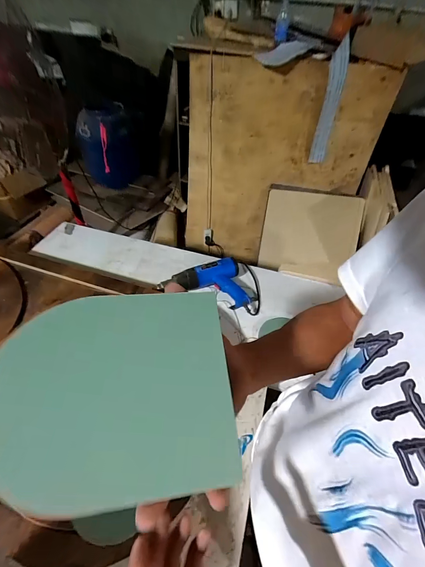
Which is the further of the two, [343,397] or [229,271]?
[229,271]

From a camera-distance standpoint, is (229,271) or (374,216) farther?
(374,216)

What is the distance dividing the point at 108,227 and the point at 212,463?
6.708 feet

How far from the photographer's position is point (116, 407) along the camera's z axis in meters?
0.220

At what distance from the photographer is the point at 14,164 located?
184.8 centimetres

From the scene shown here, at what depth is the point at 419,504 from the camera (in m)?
0.172

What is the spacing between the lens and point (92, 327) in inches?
9.07

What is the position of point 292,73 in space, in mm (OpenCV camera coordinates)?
(476, -1249, 1592)

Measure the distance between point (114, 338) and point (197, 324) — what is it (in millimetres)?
74

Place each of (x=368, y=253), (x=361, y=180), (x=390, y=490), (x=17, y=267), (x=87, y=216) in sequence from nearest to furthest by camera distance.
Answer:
(x=390, y=490), (x=368, y=253), (x=17, y=267), (x=361, y=180), (x=87, y=216)

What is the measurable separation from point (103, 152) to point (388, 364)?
242.3 centimetres

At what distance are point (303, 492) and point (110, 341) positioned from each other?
0.258 m

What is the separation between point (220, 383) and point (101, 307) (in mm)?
123

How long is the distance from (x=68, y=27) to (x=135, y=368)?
2.779 m

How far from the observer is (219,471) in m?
0.197

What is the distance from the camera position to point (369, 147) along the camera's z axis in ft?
5.350

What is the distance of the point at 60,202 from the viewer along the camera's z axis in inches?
83.94

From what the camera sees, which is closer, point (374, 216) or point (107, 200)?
point (374, 216)

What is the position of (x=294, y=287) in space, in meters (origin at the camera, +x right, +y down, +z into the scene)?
(0.280, 0.015, 0.915)

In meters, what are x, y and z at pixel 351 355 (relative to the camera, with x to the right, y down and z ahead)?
(0.128, 0.066, 0.247)

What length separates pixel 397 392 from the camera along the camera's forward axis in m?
0.192

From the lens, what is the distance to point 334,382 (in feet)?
0.878

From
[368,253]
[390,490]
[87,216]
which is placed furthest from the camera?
[87,216]
